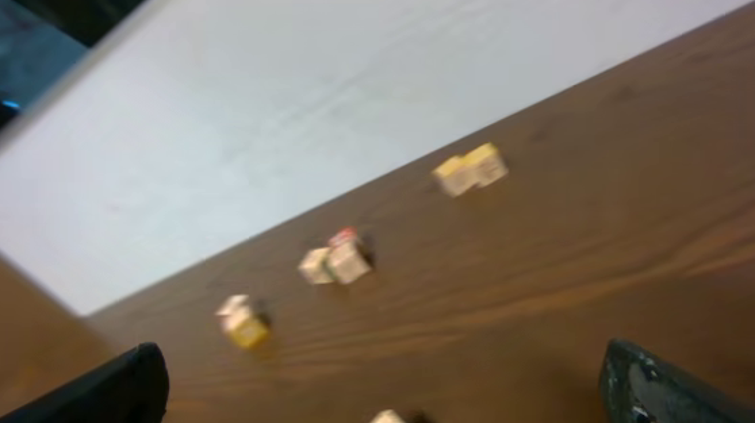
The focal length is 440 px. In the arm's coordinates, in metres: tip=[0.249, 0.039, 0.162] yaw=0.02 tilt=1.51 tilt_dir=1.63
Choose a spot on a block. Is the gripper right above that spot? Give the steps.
Block: at (485, 164)
Spot straight below the gripper: below the picture
Offset right in the picture ≈ 0.041 m
Offset up in the picture ≈ 0.361 m
Picture right, in the arm's axes = (cos(yaw), sin(yaw)) = (cos(0.02), sin(0.02)) = (1.000, 0.020)
Picture up, in the arm's axes = (-sin(yaw), cos(yaw)) = (-0.020, 1.000)
Move = offset right × picture right + offset up × picture up = 0.041 × (1.000, 0.020) + 0.361 × (-0.020, 1.000) = (0.034, 0.362) m
Goal = tip + move = (0.249, 0.039) + (0.034, 0.362) = (0.283, 0.401) m
Length of the move = √(0.034² + 0.362²) = 0.364 m
Lined up (within 0.02 m)? 0.364 ≥ 0.02, so no
